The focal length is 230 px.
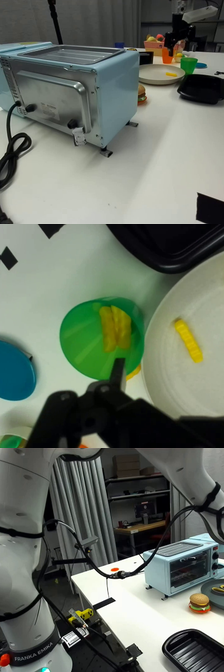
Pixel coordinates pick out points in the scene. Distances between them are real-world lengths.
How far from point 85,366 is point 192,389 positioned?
143mm

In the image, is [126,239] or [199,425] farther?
[126,239]

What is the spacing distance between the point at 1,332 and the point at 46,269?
11.5cm

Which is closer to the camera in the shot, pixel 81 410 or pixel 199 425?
pixel 199 425

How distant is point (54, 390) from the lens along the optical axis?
1.135 ft

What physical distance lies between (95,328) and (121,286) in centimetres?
5.7

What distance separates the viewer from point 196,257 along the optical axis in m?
0.205

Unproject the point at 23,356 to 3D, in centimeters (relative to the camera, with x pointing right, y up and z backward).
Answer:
(-11.7, -2.7, -32.5)

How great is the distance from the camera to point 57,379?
337mm

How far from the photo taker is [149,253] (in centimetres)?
21.4

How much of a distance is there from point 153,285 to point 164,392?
129 millimetres

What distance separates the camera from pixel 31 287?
0.971 feet

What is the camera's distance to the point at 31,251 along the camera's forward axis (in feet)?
0.916

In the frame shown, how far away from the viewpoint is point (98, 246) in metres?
0.256

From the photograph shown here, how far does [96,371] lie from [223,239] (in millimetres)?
171

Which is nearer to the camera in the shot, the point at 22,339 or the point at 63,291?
the point at 63,291

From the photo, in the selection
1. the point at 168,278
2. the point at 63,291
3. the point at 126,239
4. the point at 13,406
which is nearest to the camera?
the point at 126,239

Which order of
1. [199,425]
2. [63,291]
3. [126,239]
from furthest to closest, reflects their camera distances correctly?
1. [63,291]
2. [126,239]
3. [199,425]

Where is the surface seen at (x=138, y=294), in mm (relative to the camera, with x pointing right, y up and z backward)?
(31, 48, -262)

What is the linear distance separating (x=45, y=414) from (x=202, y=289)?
19.3cm

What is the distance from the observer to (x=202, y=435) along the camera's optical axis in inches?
3.18

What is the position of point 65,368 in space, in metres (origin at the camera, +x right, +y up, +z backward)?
(-0.063, -0.045, -0.327)

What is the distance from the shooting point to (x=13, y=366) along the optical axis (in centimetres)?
34.1
